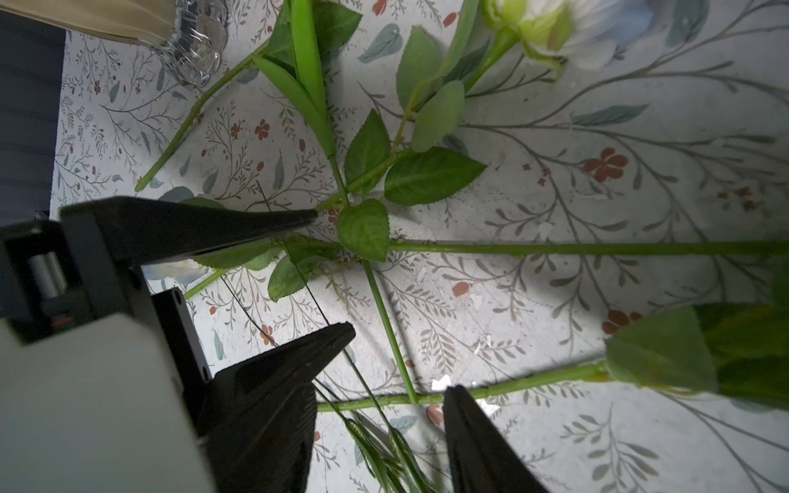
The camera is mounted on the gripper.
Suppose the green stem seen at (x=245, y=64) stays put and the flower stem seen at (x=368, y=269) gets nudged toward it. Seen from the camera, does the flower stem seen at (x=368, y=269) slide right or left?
left
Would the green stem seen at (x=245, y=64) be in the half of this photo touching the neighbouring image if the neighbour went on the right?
no
